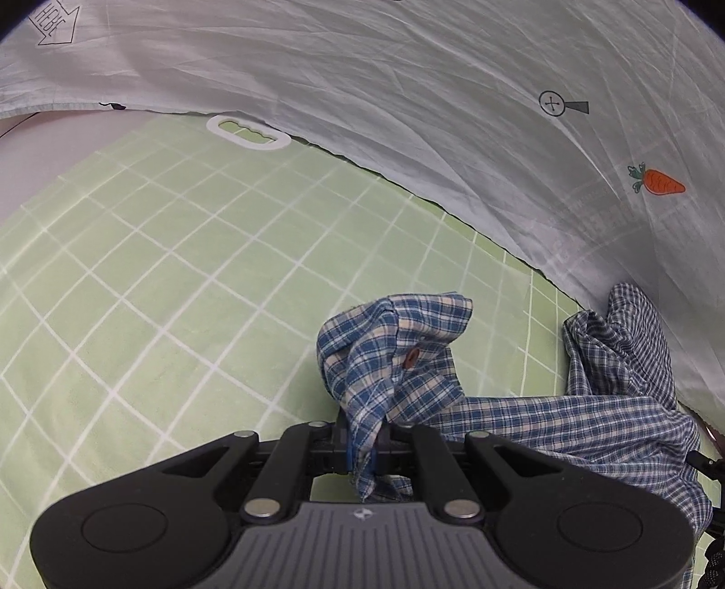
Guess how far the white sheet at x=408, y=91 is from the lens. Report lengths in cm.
27.5 cm

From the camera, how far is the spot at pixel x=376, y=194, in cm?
30.2 cm

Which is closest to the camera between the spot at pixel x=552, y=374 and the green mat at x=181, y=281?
the green mat at x=181, y=281

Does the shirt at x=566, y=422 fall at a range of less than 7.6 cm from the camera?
no

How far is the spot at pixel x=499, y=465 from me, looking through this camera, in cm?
7.3 cm

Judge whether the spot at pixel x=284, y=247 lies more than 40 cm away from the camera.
no

